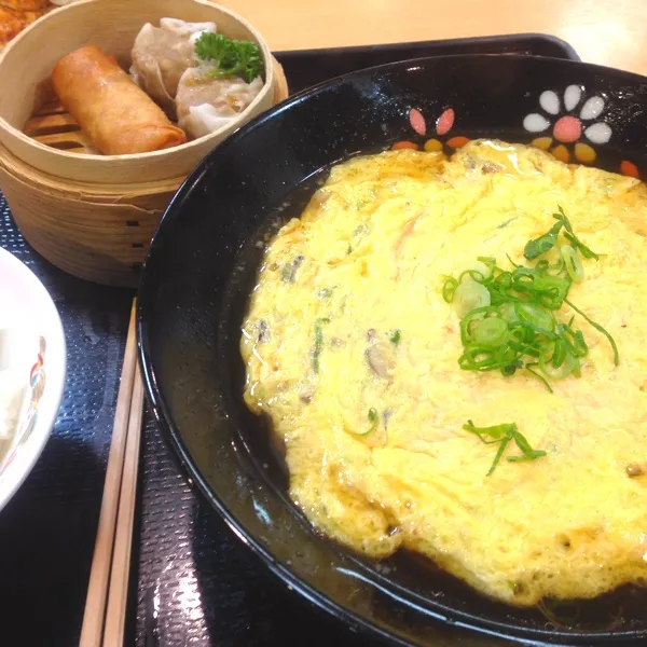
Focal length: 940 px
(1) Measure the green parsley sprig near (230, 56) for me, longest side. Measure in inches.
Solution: 1.4 inches
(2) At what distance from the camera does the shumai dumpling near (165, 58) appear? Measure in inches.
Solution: 18.9 inches
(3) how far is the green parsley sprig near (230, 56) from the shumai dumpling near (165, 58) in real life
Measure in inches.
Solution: 1.3 inches
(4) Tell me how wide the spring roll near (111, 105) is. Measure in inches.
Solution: 1.4 inches
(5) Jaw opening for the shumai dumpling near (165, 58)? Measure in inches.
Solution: 1.6 inches
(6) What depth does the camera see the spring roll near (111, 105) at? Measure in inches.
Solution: 18.0 inches
